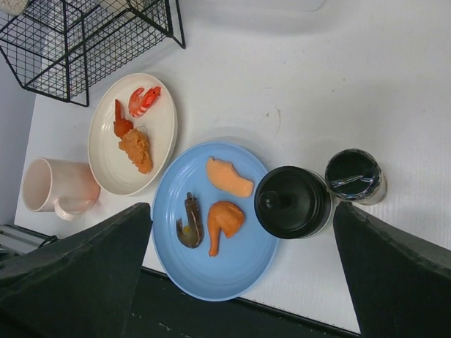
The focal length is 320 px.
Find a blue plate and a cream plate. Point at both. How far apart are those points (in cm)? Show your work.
Blue plate: pixel (215, 279), depth ≈ 40.9 cm
Cream plate: pixel (120, 178), depth ≈ 52.5 cm
Offset in the image plane ≈ 21.2 cm
Depth offset = 52.5 − 40.9 = 11.6 cm
Straight-line distance = √(offset in the image plane² + depth offset²) = √(21.2² + 11.6²) = 24.2 cm
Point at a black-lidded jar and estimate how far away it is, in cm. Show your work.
Position in the image: (293, 200)
Opposite edges: (293, 166), (293, 238)
Apparent span = 238 − 166 = 72 px
Real span ≈ 5.9 cm
Depth = focal length × real span / apparent span = 320 × 5.9 / 72 = 26.2 cm
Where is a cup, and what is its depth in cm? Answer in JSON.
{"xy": [60, 186], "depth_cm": 49.0}
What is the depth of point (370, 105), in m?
0.348
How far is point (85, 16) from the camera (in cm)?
62.5
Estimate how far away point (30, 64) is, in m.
0.736
